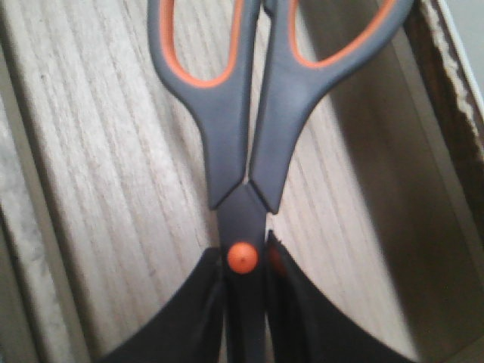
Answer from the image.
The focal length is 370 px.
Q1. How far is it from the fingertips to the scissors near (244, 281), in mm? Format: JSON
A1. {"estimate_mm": 6}

